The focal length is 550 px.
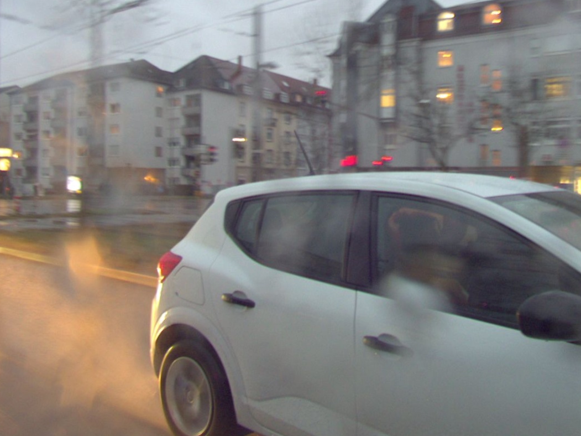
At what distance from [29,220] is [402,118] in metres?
32.1

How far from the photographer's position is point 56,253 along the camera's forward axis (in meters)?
10.7

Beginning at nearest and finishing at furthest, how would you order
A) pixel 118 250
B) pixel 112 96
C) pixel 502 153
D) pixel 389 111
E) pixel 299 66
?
pixel 118 250 → pixel 299 66 → pixel 502 153 → pixel 389 111 → pixel 112 96

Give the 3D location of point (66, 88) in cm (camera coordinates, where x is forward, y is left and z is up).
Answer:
(7697, 3086, 1745)

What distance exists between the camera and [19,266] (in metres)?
10.7

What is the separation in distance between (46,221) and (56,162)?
198ft

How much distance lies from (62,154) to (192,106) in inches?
830

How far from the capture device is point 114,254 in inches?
405

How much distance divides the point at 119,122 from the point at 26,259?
6408 centimetres

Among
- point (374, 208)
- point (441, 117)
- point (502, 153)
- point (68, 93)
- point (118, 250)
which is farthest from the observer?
point (68, 93)

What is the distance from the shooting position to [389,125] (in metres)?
47.5

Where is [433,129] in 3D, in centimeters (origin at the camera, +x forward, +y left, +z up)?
(4625, -1234, 736)

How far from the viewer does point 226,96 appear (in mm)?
75945

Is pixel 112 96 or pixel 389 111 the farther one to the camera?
pixel 112 96

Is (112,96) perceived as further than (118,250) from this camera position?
Yes

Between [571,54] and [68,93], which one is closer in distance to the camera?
[571,54]

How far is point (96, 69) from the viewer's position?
1167 centimetres

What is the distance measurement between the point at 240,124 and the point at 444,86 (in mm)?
38768

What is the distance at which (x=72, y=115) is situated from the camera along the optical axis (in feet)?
252

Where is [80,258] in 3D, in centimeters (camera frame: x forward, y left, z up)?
(981, 359, -66)

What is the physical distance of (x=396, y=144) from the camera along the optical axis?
47326 millimetres

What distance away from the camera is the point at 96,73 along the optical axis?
11.7m

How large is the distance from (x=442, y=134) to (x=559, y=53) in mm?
10971
